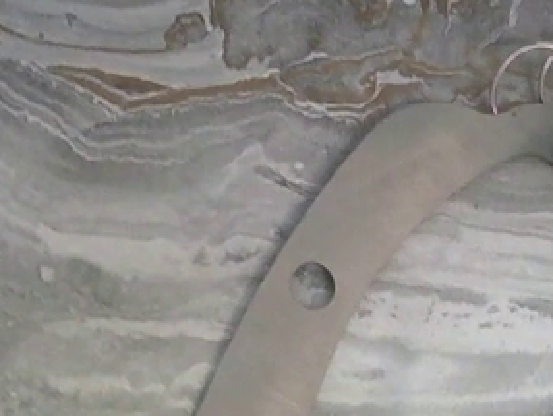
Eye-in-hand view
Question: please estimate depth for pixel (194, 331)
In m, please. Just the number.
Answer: 0.139

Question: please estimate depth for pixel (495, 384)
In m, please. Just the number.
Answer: 0.154

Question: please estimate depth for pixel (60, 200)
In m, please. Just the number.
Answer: 0.139

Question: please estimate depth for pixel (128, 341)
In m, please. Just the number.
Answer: 0.135

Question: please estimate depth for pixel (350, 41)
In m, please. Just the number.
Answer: 0.168

